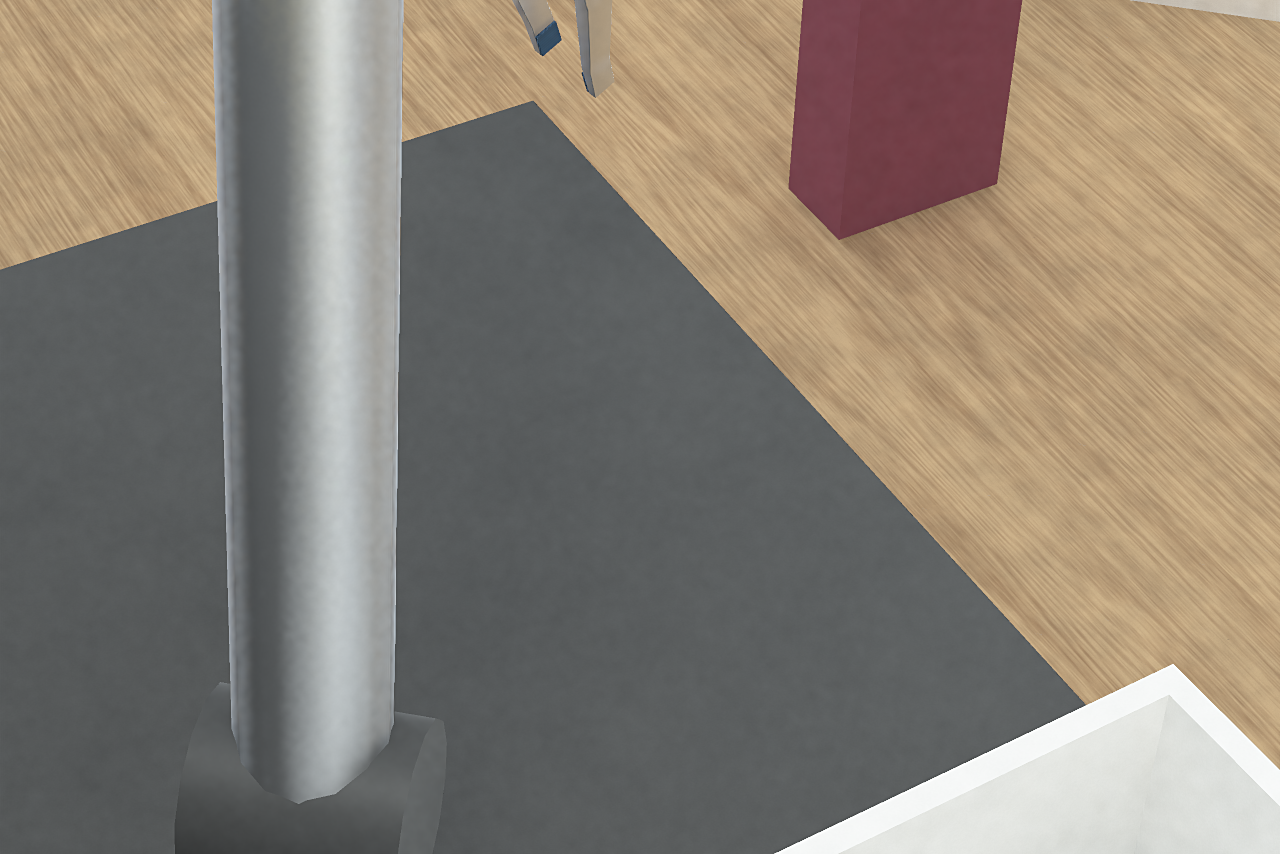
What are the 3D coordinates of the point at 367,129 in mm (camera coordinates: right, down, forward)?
(-87, -95, 940)

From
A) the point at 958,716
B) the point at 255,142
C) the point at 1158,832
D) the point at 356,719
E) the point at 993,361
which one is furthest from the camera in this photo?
the point at 993,361

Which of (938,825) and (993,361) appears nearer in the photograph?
(938,825)

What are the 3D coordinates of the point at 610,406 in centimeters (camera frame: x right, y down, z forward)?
(-1.6, -1.1, 155.2)

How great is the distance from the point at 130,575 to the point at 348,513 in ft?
1.506

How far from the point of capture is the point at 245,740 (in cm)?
108.5

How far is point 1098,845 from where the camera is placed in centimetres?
115.5

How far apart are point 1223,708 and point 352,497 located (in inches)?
65.63

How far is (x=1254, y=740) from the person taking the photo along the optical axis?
2.527 m

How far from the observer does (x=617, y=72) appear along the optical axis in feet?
10.583

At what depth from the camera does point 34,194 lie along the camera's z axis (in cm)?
303.9

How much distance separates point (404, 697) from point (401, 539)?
0.351ft

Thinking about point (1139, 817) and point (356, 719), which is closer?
point (356, 719)

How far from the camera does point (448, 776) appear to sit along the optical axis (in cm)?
136.0

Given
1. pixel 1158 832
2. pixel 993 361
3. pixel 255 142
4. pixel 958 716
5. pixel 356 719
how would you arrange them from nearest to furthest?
pixel 255 142, pixel 356 719, pixel 1158 832, pixel 958 716, pixel 993 361

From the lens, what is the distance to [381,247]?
38.24 inches

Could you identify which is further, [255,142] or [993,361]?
[993,361]

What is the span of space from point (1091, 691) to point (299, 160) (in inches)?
68.19

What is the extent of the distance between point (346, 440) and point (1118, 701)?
31.7cm

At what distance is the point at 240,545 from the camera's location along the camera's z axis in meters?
1.035

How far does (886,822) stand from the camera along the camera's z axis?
106.2 centimetres

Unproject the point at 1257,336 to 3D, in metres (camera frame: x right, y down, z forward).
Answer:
(0.616, -0.090, 2.924)

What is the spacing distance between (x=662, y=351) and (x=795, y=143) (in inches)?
57.88
